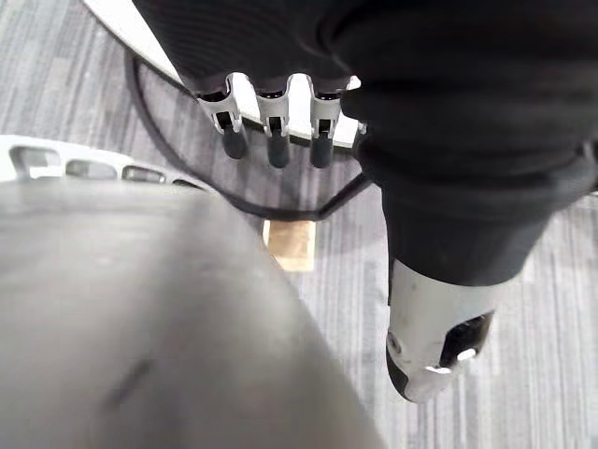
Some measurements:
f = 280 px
I need to know which of the point at (78,82) and the point at (537,377) is farther from the camera.
point at (537,377)

Hey, which is nearer the camera, the point at (486,409) or the point at (15,392)?
point at (15,392)

Which sits closer to the camera, the point at (347,327) or the point at (448,274), in this frame?
point at (448,274)

Distance of the point at (502,195) from the lens (inches)? Just the number.
2.2

Next, the distance between the point at (502,195) and the point at (78,82). Answer in inches. Just the number.
30.6

How far apart, point to point, are the point at (347,327) and the point at (448,274) (inches)? Just the number.
22.5

